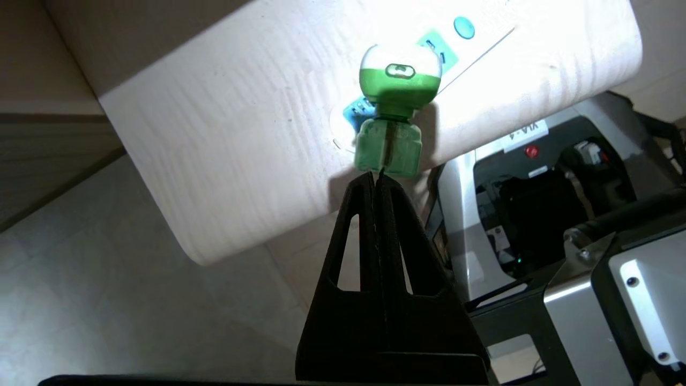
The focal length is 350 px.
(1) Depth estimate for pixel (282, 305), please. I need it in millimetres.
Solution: 1355 mm
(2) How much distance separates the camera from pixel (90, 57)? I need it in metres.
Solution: 0.35 m
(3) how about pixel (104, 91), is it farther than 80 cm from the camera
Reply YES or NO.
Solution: NO
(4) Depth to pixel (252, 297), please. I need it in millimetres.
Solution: 1358 mm
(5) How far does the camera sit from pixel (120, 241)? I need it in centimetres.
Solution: 136 cm
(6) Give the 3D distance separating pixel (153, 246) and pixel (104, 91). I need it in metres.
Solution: 1.15 m
